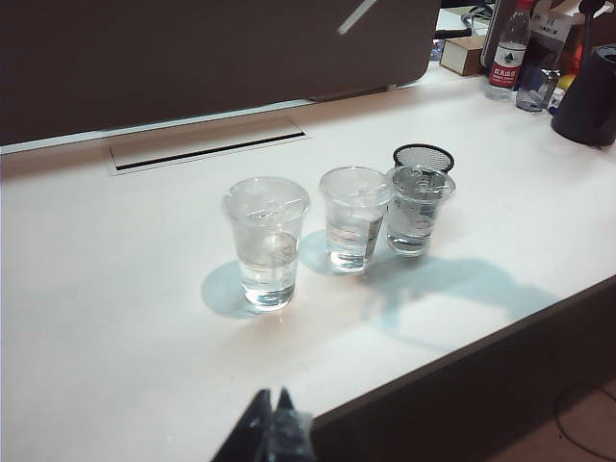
Does the spot at pixel (x=586, y=316) fall at a range of less than 70 centimeters from the camera? Yes or no?
No.
Give the depth of the spot at pixel (x=222, y=237) relative to the camera. Reply in plain English.
The estimated depth of the spot at pixel (x=222, y=237) from the camera is 65.4 centimeters.
How long would a straight line from the spot at pixel (x=277, y=40) to the spot at pixel (x=308, y=243) be? Reply in plain English.
The actual distance between the spot at pixel (x=277, y=40) and the spot at pixel (x=308, y=243) is close to 49.7 centimeters.
I'd like to know the distance between the spot at pixel (x=229, y=243) and the spot at pixel (x=365, y=56). Reply in plain English.
distance from the spot at pixel (x=229, y=243) to the spot at pixel (x=365, y=56) is roughly 62.9 centimeters
I'd like to know how much farther the spot at pixel (x=365, y=56) is than the spot at pixel (x=308, y=243) from where the camera is. Reply in plain English.
Depth-wise, the spot at pixel (x=365, y=56) exceeds the spot at pixel (x=308, y=243) by 38.4 centimeters.
